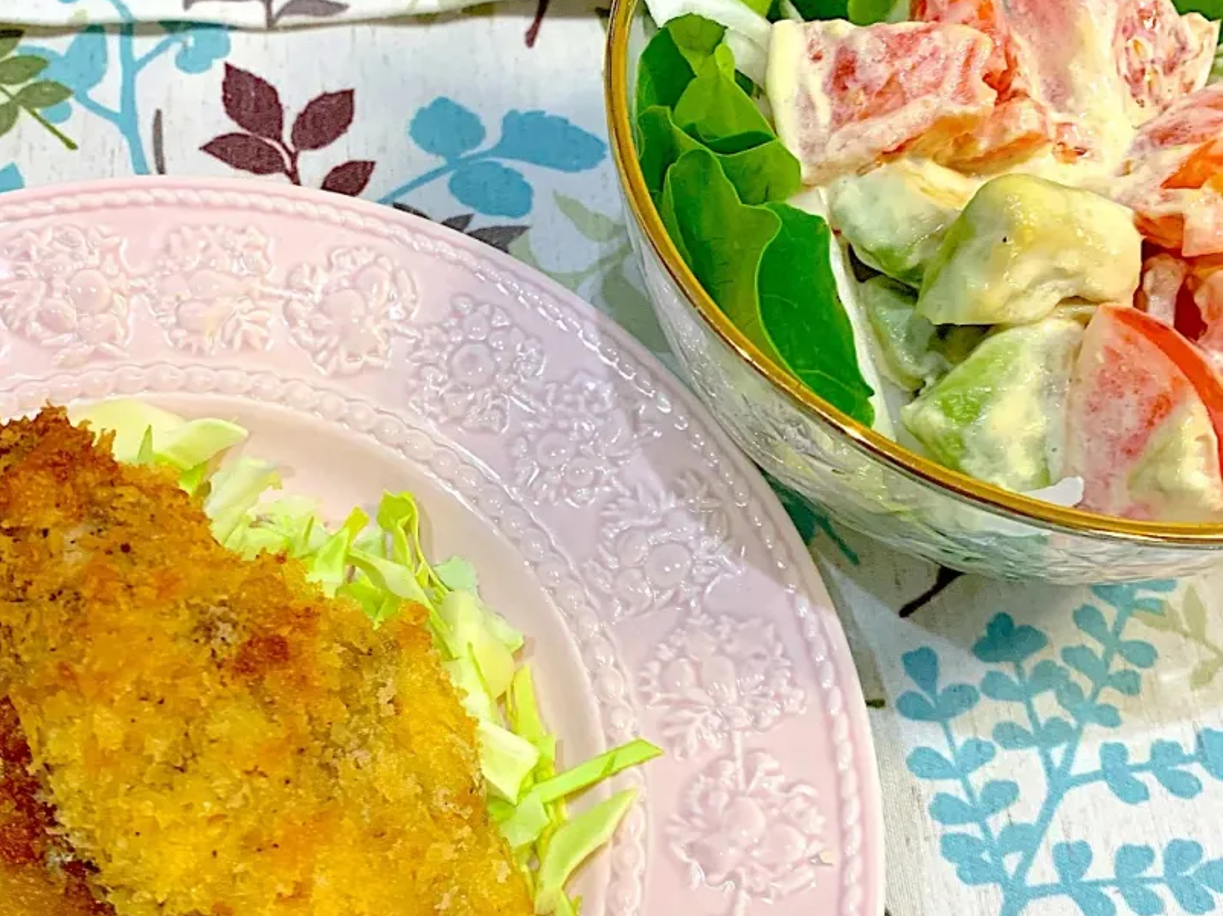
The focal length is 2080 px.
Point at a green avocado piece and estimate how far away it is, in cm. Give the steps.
Pixel: (1030, 255)
Edges: (918, 288), (1136, 227)
Apparent size = sqrt((1136 - 918)^2 + (288 - 227)^2) = 226 px
Real size: about 3.6 cm
Distance = focal length * real size / apparent size = 2080 * 3.6 / 226 = 33.1 cm
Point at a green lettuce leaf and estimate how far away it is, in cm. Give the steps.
Pixel: (769, 278)
Edges: (679, 159), (869, 418)
Apparent size = sqrt((869 - 679)^2 + (418 - 159)^2) = 321 px
Real size: about 5.3 cm
Distance = focal length * real size / apparent size = 2080 * 5.3 / 321 = 34.3 cm
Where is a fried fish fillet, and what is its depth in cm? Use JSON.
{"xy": [266, 813], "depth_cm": 31.5}
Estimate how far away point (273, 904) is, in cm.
30.8
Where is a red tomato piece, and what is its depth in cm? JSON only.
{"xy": [984, 11], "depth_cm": 35.7}
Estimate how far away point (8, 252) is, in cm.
38.8
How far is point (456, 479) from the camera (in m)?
0.376
